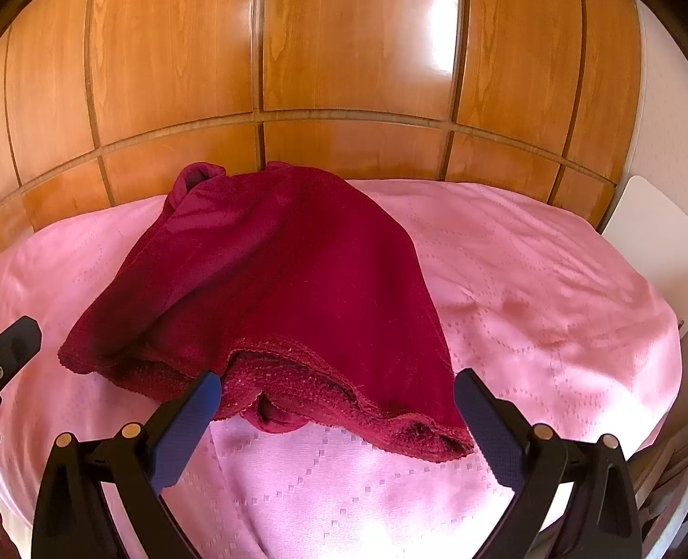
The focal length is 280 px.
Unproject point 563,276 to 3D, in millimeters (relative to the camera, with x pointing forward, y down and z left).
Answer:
(383, -12, -381)

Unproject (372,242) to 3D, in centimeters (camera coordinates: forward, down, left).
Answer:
(28.8, -3.8, -2.9)

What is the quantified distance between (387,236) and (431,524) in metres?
0.278

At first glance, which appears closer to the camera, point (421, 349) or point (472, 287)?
point (421, 349)

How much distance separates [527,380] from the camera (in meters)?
0.234

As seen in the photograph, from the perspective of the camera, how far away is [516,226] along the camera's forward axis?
485mm

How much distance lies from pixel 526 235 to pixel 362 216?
367 mm

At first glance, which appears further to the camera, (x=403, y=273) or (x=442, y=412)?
(x=403, y=273)

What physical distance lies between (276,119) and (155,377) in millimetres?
505

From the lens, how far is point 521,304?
0.321 meters

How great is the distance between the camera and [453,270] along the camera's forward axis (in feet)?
1.187

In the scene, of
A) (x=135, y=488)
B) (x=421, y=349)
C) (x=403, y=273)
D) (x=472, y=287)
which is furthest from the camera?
(x=472, y=287)

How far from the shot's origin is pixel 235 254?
293 millimetres

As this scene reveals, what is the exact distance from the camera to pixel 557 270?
1.292 feet

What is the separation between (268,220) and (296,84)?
1.038 ft

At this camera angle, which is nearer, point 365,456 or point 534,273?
point 365,456

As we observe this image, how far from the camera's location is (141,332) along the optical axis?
201 mm

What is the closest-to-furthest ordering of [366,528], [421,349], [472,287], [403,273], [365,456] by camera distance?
1. [366,528]
2. [365,456]
3. [421,349]
4. [403,273]
5. [472,287]

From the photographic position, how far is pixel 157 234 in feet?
0.913

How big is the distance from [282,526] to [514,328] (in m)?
0.307

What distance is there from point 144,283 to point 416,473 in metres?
0.289

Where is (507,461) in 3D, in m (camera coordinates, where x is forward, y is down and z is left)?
(0.060, 0.052, -0.049)

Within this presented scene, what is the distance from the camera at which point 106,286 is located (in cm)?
30.1
